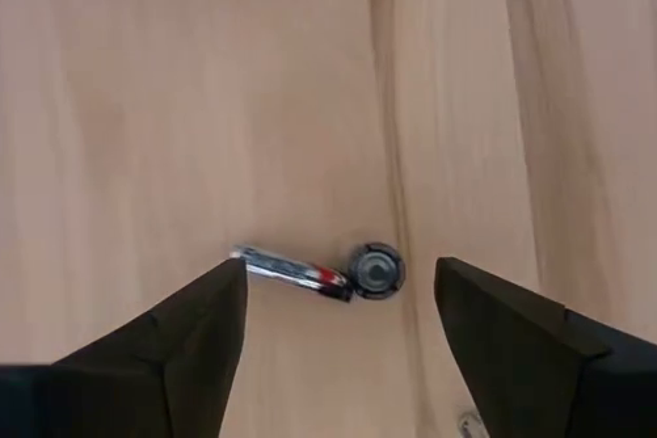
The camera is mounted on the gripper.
In which direction and by how much should the end effector translate sideways to align with the small battery at [321, 279]? (Unit: inches) Answer: 0.2 inches to the left
Distance from the jaw tips to the small battery at [321, 279] along the approach axis? (Unit: inches) Answer: 1.2 inches
